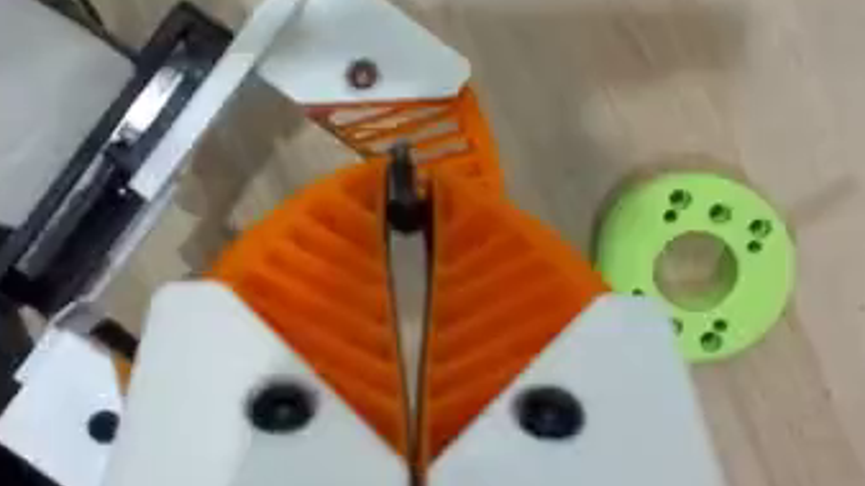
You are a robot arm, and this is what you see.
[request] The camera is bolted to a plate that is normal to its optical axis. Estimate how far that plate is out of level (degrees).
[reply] approx. 13°
